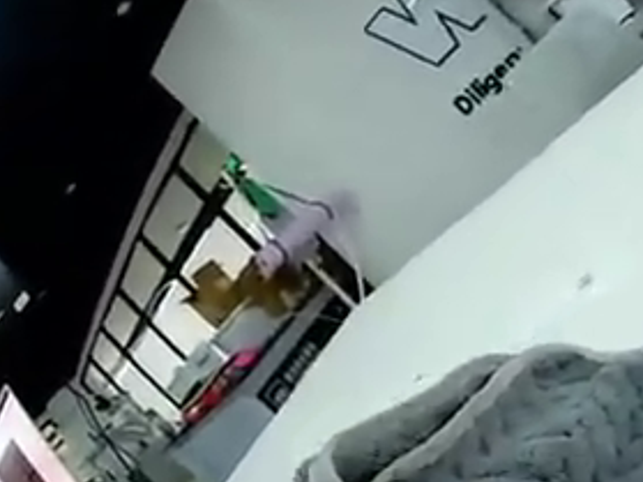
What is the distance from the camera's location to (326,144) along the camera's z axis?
2.830m

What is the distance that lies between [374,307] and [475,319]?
0.533 meters

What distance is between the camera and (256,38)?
273.6 centimetres

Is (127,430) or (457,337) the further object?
(127,430)

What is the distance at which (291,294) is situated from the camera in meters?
3.011

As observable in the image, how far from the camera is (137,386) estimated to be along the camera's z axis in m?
6.094

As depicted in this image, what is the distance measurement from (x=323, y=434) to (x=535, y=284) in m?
0.336

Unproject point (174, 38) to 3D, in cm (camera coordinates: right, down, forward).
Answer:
(-96.7, -135.6, 291.2)

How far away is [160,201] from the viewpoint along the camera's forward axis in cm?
454.1

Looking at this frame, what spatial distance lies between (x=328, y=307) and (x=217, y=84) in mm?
1564

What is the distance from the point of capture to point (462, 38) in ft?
7.636

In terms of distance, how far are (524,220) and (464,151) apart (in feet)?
6.717

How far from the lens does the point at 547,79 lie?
1197 millimetres

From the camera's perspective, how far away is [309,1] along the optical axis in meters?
2.552

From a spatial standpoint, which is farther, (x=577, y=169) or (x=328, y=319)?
(x=328, y=319)

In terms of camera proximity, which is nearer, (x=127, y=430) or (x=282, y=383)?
(x=282, y=383)

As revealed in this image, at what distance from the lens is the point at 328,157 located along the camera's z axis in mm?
2848

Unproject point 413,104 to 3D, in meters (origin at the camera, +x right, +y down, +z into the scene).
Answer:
(0.502, -0.756, 2.576)

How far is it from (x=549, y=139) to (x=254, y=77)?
5.706ft

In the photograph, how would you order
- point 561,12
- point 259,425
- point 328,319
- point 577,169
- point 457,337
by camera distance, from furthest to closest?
point 328,319 → point 259,425 → point 561,12 → point 577,169 → point 457,337

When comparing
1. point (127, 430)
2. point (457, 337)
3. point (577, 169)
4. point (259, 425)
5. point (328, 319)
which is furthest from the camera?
point (127, 430)

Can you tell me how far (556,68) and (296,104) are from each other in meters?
1.825

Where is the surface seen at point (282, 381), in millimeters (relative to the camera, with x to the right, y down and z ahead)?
(-205, 728, 2439)
